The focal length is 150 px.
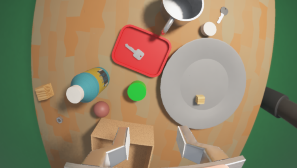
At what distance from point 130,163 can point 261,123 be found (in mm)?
1613

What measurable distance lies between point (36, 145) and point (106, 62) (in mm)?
1888

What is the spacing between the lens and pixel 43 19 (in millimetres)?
317

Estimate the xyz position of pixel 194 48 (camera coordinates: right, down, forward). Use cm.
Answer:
(10.8, -8.6, 32.7)

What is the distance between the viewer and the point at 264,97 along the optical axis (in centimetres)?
43.4

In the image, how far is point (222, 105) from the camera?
370 mm

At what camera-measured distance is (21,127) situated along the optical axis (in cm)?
132.0

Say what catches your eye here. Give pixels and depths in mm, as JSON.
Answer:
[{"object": "cylinder", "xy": [137, 91], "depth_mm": 340}, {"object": "block", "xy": [200, 99], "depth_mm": 350}, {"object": "mug", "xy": [180, 9], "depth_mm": 315}, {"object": "ball", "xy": [101, 109], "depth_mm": 338}, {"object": "key", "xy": [136, 52], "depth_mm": 339}, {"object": "plate", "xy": [205, 77], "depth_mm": 356}]

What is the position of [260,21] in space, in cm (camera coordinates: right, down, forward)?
(33.2, -18.7, 31.7)

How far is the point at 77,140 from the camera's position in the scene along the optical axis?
410 mm

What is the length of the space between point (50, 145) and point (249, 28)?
760 mm

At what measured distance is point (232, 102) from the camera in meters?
0.36

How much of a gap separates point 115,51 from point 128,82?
82 mm

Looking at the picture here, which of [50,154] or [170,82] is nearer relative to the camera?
[170,82]

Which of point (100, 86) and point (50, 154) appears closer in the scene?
point (100, 86)

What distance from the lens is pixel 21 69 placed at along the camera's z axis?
113.9 cm

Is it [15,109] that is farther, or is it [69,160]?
[15,109]

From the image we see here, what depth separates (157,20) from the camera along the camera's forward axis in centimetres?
32.6
